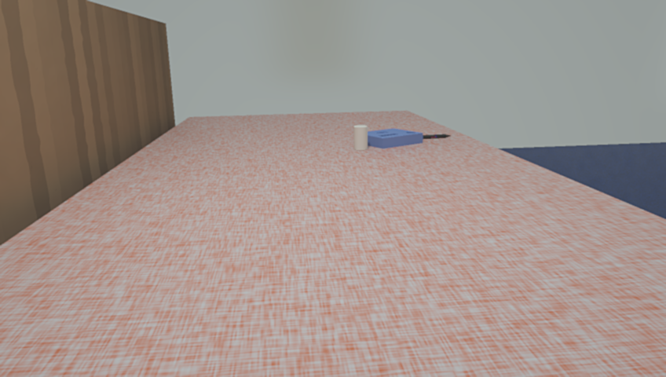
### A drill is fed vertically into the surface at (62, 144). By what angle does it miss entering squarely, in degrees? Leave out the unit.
90

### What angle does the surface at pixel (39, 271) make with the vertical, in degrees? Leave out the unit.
90

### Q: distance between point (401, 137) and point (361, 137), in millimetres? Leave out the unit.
96

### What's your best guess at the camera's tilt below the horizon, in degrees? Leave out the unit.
14

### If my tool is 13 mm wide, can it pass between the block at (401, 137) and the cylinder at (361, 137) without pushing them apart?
Yes

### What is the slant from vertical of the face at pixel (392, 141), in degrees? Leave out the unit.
1

